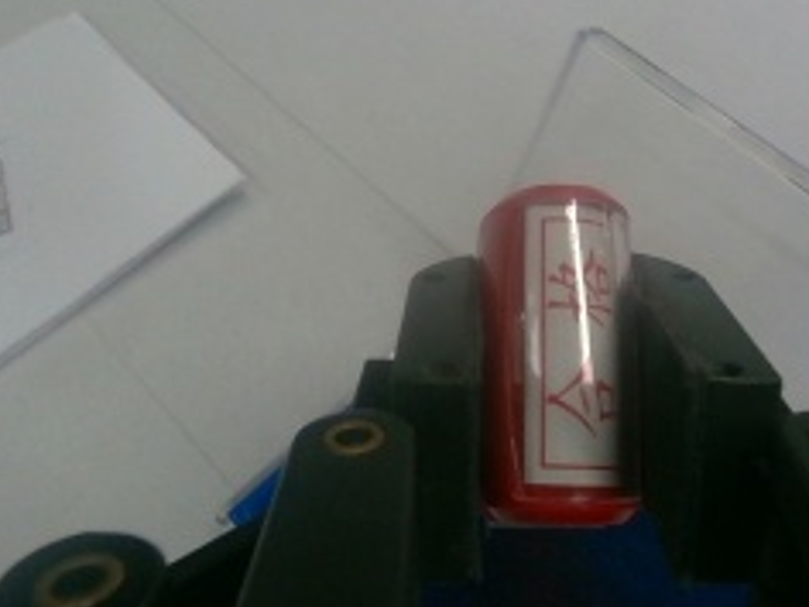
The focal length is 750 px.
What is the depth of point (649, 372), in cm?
9.0
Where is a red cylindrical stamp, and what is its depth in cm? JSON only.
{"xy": [553, 252], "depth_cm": 9.8}
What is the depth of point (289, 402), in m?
0.208
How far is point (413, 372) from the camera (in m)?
0.078
